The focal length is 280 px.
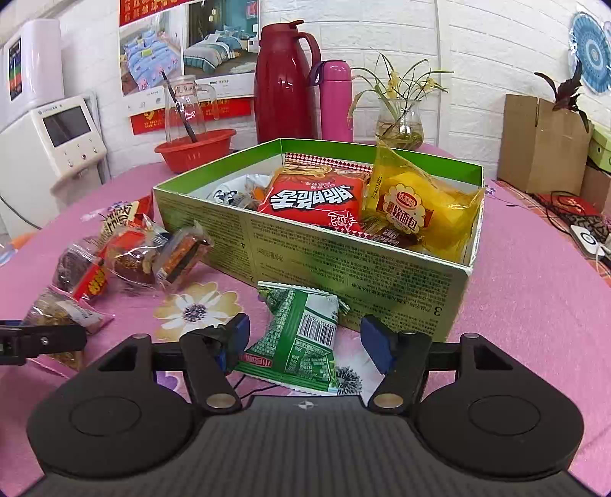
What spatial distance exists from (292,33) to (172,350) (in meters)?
0.602

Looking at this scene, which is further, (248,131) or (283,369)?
(248,131)

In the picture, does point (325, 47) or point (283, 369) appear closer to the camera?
point (283, 369)

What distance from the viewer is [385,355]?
0.097 meters

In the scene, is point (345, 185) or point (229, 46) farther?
point (229, 46)

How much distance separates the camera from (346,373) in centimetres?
15.2

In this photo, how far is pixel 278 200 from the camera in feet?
0.695

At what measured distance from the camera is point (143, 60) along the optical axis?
522 mm

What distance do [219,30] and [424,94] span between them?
19.78 inches

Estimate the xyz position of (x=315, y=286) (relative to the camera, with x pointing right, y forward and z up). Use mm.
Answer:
(4, 178, -23)

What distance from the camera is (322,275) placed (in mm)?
169

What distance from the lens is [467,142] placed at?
0.643m

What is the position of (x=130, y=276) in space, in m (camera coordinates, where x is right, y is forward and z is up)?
(-0.148, 0.203, -0.022)

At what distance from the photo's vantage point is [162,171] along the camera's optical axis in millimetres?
589

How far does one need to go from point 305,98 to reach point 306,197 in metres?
0.412

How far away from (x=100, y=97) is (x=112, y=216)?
645mm

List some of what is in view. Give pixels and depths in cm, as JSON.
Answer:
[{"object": "green cardboard box", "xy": [325, 252], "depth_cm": 15.7}, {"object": "plant vase", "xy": [399, 122], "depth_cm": 53.3}, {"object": "green snack pack", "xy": [298, 337], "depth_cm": 14.6}]

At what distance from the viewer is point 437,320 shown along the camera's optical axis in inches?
5.38
